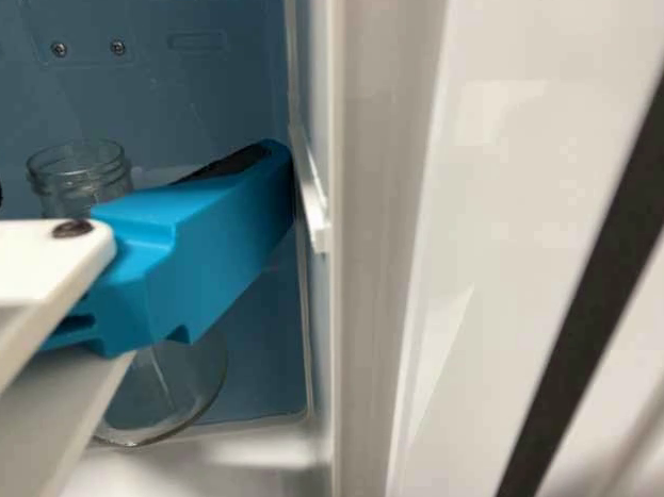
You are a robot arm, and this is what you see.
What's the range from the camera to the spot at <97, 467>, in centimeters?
22.0 cm.
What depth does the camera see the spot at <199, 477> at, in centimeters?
21.6 cm.
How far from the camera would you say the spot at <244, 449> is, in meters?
0.226 m.
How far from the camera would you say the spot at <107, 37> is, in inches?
9.6 in.
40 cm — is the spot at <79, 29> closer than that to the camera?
Yes.
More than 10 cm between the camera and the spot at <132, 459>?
Yes.
